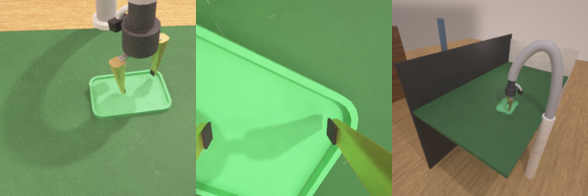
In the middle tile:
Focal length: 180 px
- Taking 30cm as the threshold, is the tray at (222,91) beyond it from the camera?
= No.
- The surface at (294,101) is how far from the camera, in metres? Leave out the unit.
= 0.147
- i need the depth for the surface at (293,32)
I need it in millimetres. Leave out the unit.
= 133
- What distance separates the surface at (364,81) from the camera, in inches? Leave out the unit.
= 6.1
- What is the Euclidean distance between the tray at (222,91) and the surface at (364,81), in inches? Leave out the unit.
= 4.4
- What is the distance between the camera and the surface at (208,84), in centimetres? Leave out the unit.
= 13.1
